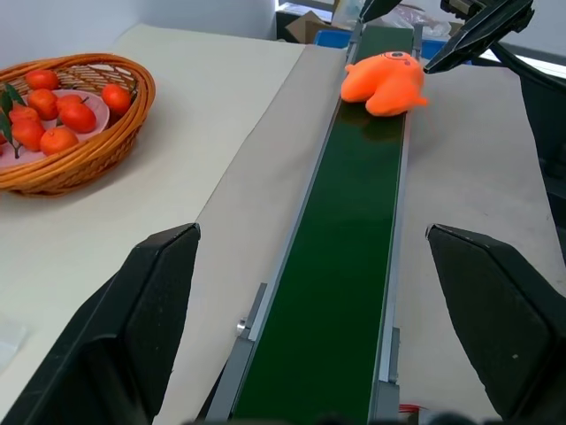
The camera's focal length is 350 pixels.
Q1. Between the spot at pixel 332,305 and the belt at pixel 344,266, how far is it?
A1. approximately 0.032 m

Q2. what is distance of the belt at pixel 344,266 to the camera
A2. approximately 0.259 m

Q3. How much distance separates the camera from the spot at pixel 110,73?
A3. approximately 0.493 m

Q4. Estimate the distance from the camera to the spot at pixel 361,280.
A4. approximately 0.251 m

